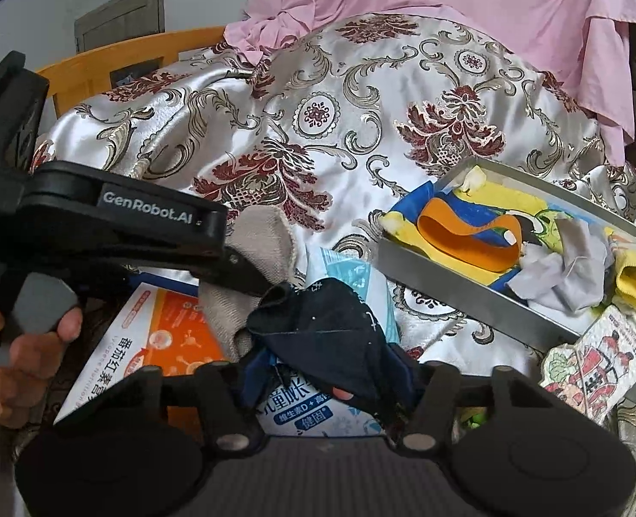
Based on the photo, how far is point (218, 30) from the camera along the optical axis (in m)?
0.622

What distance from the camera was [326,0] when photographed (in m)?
0.688

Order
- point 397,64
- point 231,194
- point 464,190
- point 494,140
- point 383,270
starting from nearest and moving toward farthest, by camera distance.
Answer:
point 383,270
point 231,194
point 464,190
point 494,140
point 397,64

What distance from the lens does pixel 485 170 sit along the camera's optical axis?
36.6cm

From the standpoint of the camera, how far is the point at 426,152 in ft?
1.350

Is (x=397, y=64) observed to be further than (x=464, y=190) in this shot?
Yes

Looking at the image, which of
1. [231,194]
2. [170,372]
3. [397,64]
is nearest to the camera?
[170,372]

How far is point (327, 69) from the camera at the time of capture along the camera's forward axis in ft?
1.422

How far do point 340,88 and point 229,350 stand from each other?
16.30 inches

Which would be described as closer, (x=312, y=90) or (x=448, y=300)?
(x=448, y=300)

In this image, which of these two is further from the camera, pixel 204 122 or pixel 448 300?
pixel 204 122

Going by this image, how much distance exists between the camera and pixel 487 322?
200 mm

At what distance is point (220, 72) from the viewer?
393 millimetres

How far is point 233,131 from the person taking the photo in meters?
0.388

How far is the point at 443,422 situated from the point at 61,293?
0.150 meters

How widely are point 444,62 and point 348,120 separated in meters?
0.208

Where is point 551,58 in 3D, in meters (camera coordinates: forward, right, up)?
(0.528, 0.589, 0.524)

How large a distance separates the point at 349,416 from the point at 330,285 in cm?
6.6

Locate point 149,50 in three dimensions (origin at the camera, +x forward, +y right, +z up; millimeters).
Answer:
(473, -340, 421)

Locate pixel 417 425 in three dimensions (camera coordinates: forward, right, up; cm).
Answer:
(6.0, 2.2, -3.6)

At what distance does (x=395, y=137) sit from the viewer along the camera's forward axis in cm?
41.2

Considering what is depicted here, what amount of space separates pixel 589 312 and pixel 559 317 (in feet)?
0.120

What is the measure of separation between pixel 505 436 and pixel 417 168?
389 mm
